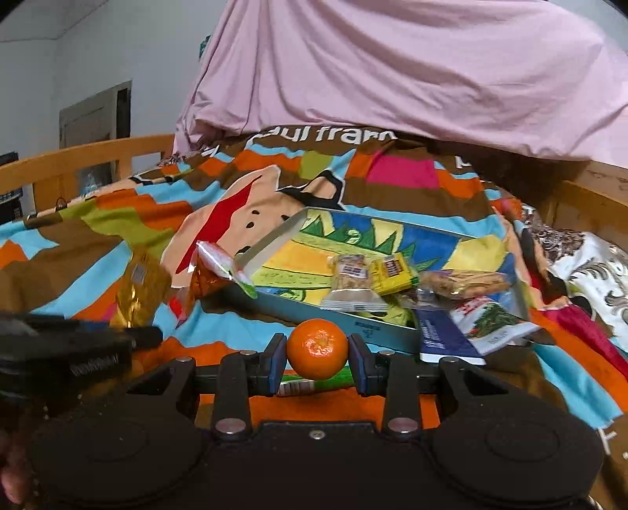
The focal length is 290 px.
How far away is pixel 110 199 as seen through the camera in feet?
1.424

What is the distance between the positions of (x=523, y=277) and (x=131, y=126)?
1710 mm

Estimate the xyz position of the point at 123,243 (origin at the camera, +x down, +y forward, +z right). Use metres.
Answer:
(-0.039, 0.359, -0.282)

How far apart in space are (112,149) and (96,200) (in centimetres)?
26.1

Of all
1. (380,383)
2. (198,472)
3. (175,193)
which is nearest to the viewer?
(198,472)

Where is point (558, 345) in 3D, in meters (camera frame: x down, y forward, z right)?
(0.076, 0.214, 0.243)

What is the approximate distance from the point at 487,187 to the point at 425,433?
0.677 metres

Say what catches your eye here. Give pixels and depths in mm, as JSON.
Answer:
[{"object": "red-orange packet", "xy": [212, 275], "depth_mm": 292}, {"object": "small orange", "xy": [317, 349], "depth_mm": 129}, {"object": "painted tray", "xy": [275, 239], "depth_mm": 446}, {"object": "striped bedspread", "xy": [98, 220], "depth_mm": 364}]

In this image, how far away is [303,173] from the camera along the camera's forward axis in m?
0.577

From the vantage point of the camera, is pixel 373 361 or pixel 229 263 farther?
pixel 229 263

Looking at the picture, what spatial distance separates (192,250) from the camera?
424 mm

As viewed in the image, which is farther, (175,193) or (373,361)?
(175,193)

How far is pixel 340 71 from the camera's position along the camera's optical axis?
2.253ft

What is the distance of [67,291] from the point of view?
0.265 metres

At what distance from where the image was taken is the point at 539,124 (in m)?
0.464

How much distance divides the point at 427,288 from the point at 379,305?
8.8 centimetres

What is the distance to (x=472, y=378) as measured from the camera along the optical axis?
78 millimetres

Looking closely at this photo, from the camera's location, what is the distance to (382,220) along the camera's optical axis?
0.478 meters
